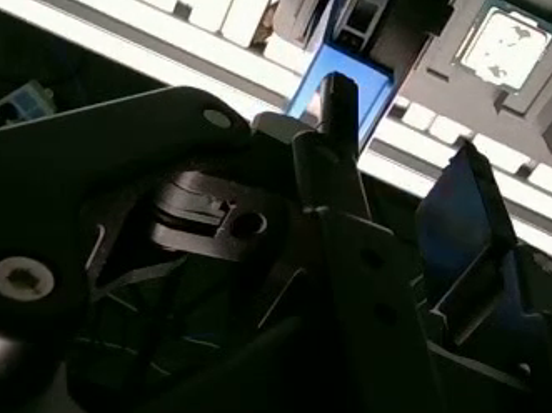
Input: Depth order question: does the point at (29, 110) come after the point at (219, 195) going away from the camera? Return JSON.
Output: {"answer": true}
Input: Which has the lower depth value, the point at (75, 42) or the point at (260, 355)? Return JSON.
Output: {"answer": "point at (260, 355)"}
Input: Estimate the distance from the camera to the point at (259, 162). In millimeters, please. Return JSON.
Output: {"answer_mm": 113}
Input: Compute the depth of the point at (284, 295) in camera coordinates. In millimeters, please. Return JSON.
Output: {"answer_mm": 96}
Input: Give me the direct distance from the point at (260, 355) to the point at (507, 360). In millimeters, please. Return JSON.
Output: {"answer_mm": 44}
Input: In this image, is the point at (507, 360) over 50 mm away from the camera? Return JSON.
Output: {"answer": true}
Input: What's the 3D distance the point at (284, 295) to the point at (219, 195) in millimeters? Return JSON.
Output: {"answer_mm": 21}
